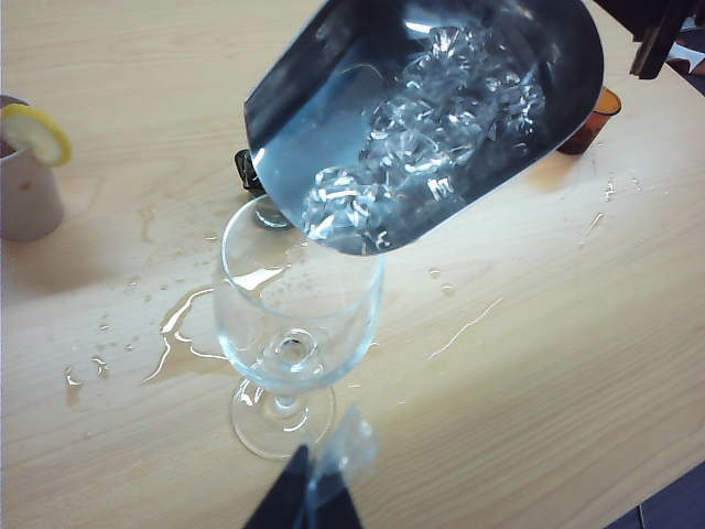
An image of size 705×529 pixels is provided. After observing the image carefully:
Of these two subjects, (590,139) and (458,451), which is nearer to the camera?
(458,451)

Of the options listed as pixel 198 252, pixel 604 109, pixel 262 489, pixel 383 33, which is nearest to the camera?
pixel 383 33

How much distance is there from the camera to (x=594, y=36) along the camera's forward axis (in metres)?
0.21

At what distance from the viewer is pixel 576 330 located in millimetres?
445

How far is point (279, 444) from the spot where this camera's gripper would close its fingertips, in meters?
0.27

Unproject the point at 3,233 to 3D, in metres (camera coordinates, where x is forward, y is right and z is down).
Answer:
(0.392, -0.280, -0.026)

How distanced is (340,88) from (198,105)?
36.3 centimetres

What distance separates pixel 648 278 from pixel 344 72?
0.41 m

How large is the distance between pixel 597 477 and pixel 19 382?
418 mm

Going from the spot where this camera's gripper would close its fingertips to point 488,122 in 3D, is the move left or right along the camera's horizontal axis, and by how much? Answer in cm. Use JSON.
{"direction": "right", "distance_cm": 6.4}

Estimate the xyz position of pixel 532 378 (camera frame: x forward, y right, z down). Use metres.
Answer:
(0.410, 0.140, 0.092)

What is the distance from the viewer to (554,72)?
0.22 meters

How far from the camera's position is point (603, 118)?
20.97 inches

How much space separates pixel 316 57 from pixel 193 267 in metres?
0.26

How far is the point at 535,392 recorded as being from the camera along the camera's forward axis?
40.4 centimetres

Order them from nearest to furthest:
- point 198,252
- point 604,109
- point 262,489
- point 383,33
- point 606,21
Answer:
1. point 383,33
2. point 262,489
3. point 198,252
4. point 604,109
5. point 606,21

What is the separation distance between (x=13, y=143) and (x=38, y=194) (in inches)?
1.77

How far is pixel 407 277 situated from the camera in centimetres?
44.7

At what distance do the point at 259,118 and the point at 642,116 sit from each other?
619 mm

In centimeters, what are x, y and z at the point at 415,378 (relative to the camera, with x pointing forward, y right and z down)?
(39.4, 4.2, 8.9)

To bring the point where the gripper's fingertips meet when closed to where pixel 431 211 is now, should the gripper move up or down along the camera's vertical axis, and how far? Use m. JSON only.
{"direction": "up", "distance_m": 0.060}

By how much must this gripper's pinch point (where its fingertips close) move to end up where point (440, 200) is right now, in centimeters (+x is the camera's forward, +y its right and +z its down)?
(10.8, 4.1, -6.5)

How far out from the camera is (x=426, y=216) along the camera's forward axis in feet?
0.66

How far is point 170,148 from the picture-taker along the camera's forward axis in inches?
19.03

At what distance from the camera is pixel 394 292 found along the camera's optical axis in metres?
0.44

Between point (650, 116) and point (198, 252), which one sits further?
point (650, 116)

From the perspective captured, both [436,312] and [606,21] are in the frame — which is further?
[606,21]
